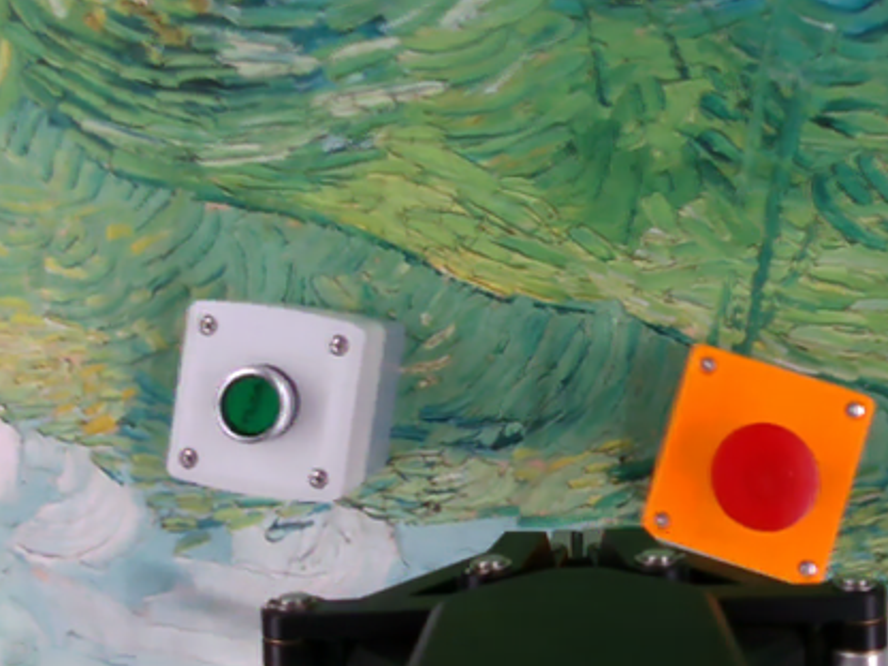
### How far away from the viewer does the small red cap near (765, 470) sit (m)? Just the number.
0.356

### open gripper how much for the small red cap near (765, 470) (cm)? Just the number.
3.9

